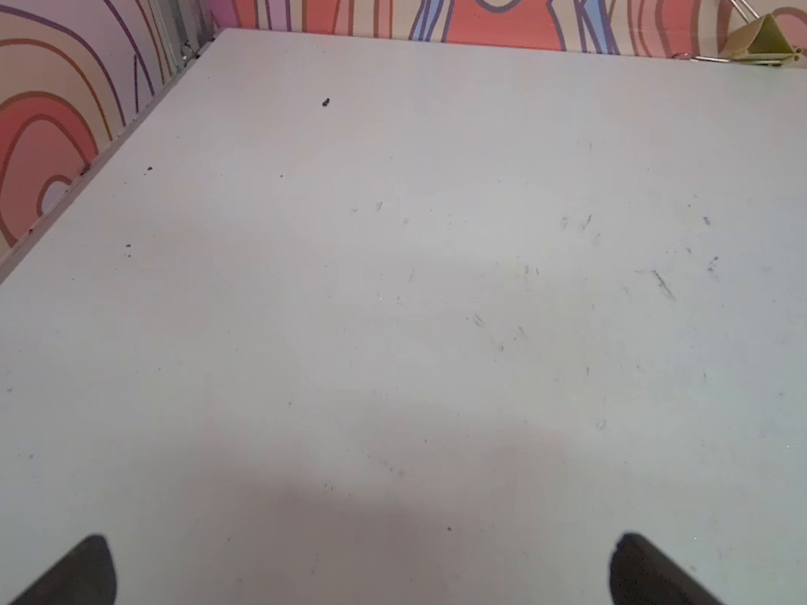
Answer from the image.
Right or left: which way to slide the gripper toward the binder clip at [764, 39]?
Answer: right
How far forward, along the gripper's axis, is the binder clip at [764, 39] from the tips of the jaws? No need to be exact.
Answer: 12 in
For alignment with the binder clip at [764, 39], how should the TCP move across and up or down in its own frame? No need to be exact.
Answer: 11 in right, 3 in up
